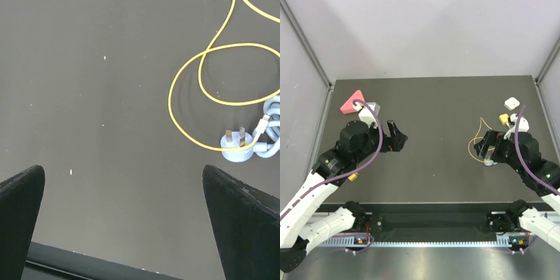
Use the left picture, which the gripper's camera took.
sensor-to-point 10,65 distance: 18.7 inches
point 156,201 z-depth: 14.2 inches
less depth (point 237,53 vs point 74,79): point 237,53
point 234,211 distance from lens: 4.2 inches
